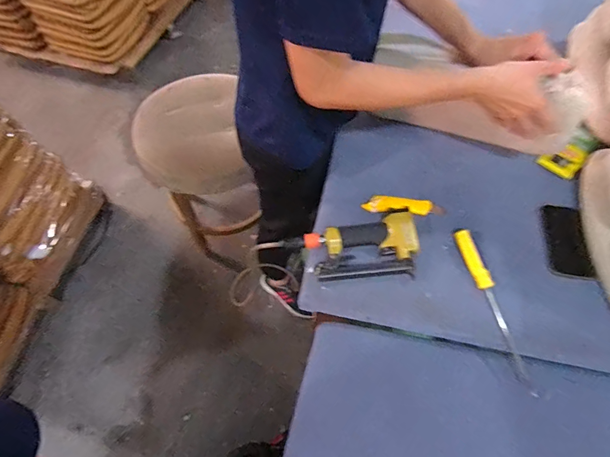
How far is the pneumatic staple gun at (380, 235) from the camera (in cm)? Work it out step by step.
Opposite edges: (317, 242), (417, 235)
Physical size across the view ~ 19.2 cm
Apparent size = sqrt((417 - 317)**2 + (242 - 235)**2) = 100 px
Focal length ~ 370 px
Depth = focal length * physical size / apparent size = 370 * 19.2 / 100 = 71.0 cm
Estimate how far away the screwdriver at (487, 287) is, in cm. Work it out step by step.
Opposite edges: (456, 230), (530, 388)
Physical size across the view ~ 31.7 cm
Apparent size = sqrt((530 - 456)**2 + (388 - 230)**2) = 174 px
Depth = focal length * physical size / apparent size = 370 * 31.7 / 174 = 67.4 cm
